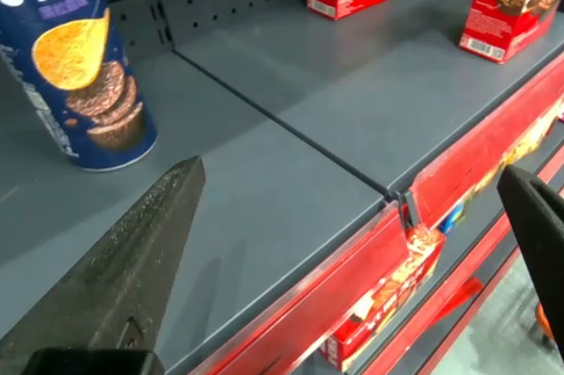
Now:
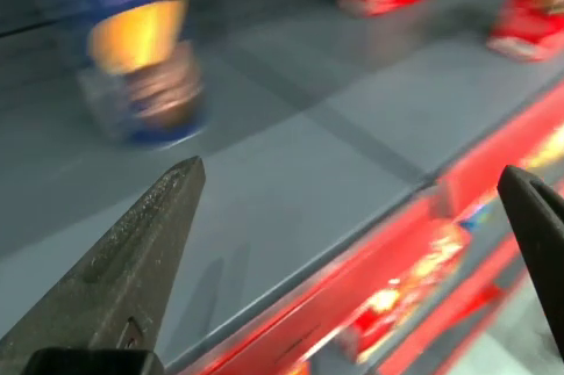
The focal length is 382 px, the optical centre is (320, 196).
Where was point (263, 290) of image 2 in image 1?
[227, 314]
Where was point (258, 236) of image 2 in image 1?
[222, 255]
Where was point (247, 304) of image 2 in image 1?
[210, 330]
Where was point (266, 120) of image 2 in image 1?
[230, 130]
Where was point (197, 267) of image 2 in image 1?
hidden
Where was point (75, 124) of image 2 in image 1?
[26, 143]
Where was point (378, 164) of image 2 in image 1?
[346, 172]
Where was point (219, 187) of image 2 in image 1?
hidden
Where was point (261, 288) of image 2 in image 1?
[225, 311]
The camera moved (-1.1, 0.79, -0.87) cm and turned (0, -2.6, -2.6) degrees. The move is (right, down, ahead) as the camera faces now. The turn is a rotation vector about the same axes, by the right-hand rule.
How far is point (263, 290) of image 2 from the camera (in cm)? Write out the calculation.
Match in image 1: (227, 314)
Lens distortion: small
With the camera's turn undone = (227, 314) rotated by (0, 2.6, 2.6) degrees = (240, 309)
Parallax in x = 240 - 263 = -23 px
Pixels from centre = 240 - 320 = -80 px
Depth = (focal length × move right - pixels from centre × move ahead) / parallax = (382 × (-1.1) - (-80) × (-0.87)) / (-23) = (-420.2 - 69.6) / (-23) = -489.8 / (-23) = 21.3 cm
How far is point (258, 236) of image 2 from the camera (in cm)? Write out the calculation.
Match in image 1: (222, 255)
Lens distortion: small
With the camera's turn undone = (222, 255) rotated by (0, 2.6, 2.6) degrees = (238, 250)
Parallax in x = 238 - 258 = -20 px
Pixels from centre = 238 - 320 = -82 px
Depth = (focal length × move right - pixels from centre × move ahead) / parallax = (382 × (-1.1) - (-82) × (-0.87)) / (-20) = (-420.2 - 71.34) / (-20) = -491.54 / (-20) = 24.6 cm
